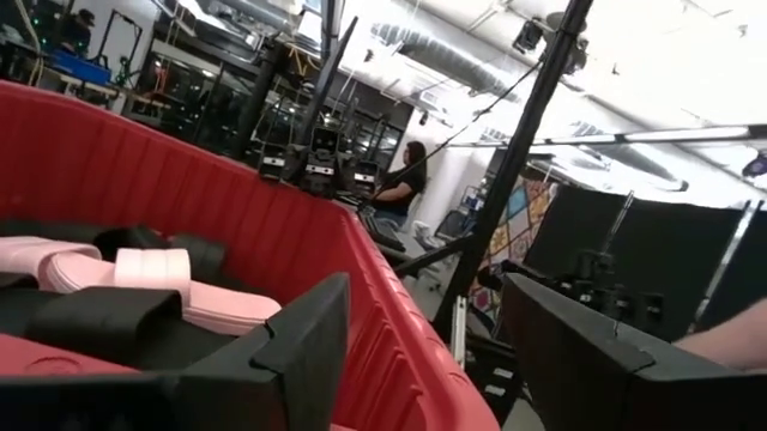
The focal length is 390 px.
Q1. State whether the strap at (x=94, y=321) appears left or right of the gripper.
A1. left

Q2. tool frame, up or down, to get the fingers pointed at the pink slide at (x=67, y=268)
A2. down

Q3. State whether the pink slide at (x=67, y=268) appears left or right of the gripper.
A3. left

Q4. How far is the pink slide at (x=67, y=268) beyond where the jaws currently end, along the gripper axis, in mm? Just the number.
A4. 253

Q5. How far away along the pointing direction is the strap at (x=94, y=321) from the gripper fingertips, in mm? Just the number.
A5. 159

